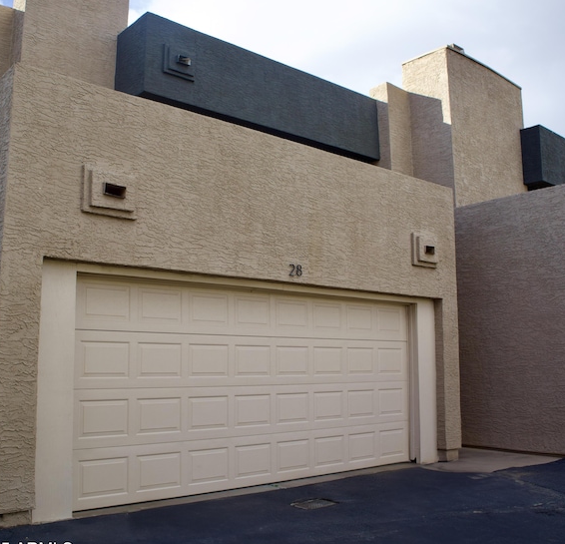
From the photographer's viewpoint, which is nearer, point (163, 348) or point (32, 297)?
point (32, 297)

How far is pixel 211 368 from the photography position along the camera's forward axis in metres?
7.17

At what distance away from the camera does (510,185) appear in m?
14.2

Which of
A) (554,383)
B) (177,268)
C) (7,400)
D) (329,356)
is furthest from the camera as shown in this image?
(554,383)

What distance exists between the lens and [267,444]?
757 cm

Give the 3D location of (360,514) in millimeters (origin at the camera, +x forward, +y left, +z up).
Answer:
(6449, -791, -2446)

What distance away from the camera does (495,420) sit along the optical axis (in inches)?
421

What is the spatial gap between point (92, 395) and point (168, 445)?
1000 mm

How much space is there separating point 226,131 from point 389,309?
3586mm

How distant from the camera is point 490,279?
1105 centimetres

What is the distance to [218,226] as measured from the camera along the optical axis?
279 inches

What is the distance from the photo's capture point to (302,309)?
8.14 meters

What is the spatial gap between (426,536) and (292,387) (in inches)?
104

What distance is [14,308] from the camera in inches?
221

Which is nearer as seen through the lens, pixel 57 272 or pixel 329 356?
pixel 57 272

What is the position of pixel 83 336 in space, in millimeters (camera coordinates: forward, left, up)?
(6277, 1946, -634)

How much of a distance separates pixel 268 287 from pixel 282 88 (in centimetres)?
484

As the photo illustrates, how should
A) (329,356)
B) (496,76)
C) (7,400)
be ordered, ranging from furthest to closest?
(496,76)
(329,356)
(7,400)

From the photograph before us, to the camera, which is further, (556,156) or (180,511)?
(556,156)

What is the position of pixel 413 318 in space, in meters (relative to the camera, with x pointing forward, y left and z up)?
(9.35, -1.92, -0.69)

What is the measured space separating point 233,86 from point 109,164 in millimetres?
4547

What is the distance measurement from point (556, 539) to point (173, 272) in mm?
4456

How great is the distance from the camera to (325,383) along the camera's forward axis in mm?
8249
